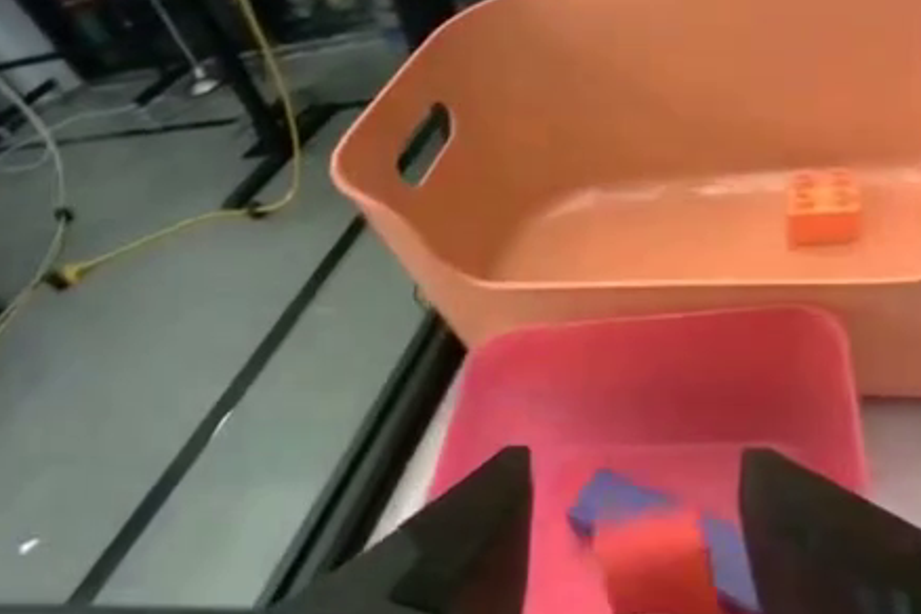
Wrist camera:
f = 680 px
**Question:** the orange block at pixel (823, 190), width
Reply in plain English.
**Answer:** Around 0.033 metres, I'd say.

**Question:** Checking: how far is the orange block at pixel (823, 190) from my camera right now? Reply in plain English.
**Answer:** Depth: 0.326 metres.

